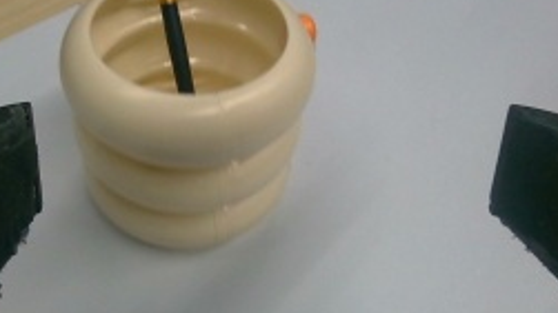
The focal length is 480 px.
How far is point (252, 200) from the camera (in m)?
0.221
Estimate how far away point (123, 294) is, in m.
0.217
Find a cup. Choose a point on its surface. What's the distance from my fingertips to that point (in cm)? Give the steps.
Where the fingertips would meet: pixel (263, 123), depth ~ 11.4 cm
Cup: pixel (190, 112), depth ~ 16.7 cm
Forward = object depth - fingertip depth = 16.7 - 11.4 = 5.3 cm
Right of the fingertips ~ -2.1 cm
Down from the fingertips ~ 0.0 cm
Total distance = sqrt(forward**2 + right**2 + down**2) = sqrt(5.3**2 + (-2.1)**2 + 0.0**2) = 5.7 cm
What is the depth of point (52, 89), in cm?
29.7
